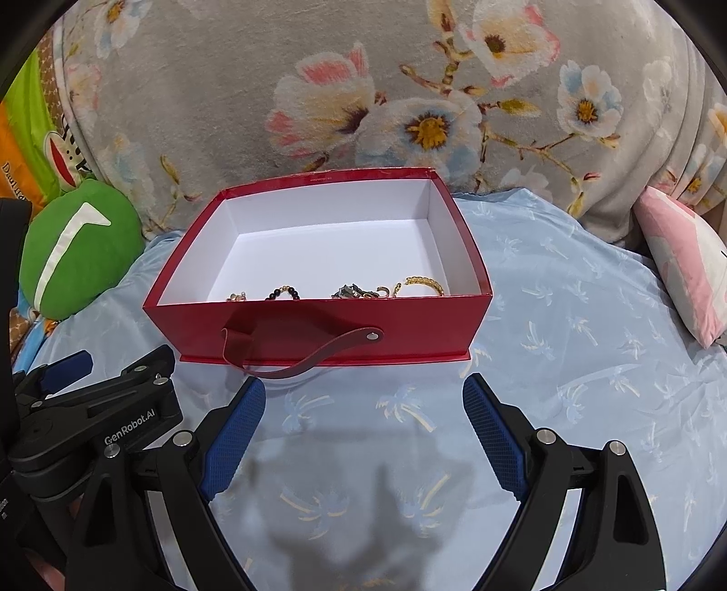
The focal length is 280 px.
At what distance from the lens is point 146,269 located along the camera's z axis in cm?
41.7

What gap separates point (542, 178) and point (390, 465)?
21.19 inches

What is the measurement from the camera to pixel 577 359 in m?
0.25

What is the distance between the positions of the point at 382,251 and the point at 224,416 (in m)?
0.33

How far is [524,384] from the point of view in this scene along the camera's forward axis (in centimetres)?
24.0

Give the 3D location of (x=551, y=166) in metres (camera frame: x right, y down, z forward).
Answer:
(0.349, -0.261, 0.395)

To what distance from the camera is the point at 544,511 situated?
4.2cm

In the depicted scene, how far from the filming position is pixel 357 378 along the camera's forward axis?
26.1 cm

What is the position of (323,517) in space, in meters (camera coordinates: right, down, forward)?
(-0.031, 0.156, 0.164)

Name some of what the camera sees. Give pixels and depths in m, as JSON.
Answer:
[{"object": "red box", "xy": [318, 325], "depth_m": 0.230}, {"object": "pale blue palm-print sheet", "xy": [568, 346], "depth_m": 0.269}]

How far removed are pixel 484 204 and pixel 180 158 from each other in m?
0.56

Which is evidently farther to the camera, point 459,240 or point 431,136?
point 431,136

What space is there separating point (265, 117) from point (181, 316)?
0.33m

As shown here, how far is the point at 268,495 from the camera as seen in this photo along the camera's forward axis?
17.5 centimetres

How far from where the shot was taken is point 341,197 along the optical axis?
1.303ft

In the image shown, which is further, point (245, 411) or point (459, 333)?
point (459, 333)

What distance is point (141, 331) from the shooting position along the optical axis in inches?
12.29

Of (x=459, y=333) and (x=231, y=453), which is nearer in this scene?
(x=231, y=453)
